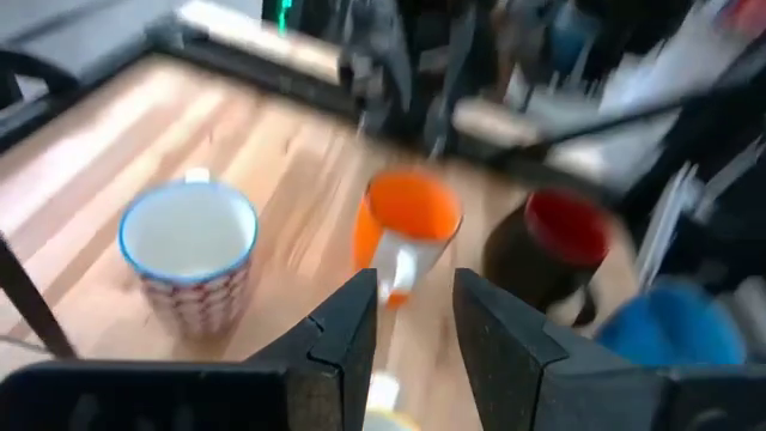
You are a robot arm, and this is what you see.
If the orange-rimmed white ceramic mug at (411, 213) and the red-and-white patterned mug at (189, 220) traded places in a tray, with the red-and-white patterned mug at (189, 220) moving to where the orange-rimmed white ceramic mug at (411, 213) is, which way in the image would the red-and-white patterned mug at (189, 220) move, left or right?
right
Answer false or true: in the wrist camera view, the gripper is to the left of the red-and-white patterned mug at (189, 220).
false
